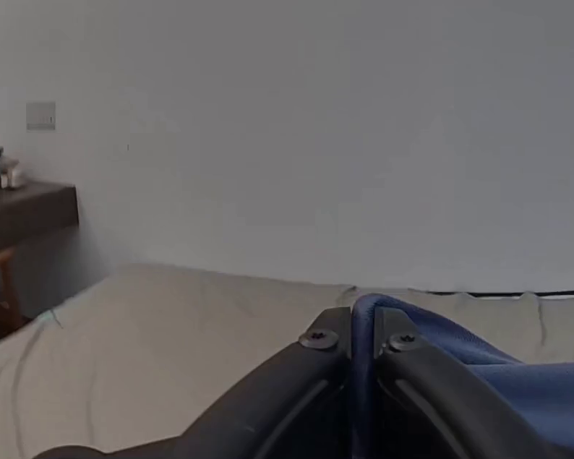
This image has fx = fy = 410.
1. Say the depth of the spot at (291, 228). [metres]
1.150 m
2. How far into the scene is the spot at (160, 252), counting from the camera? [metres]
1.308 m
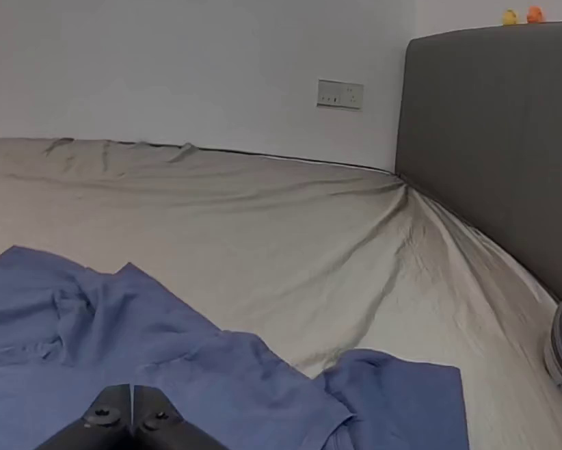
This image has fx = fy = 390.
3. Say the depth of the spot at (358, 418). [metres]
0.344 m
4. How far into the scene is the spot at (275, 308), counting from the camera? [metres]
0.512 m
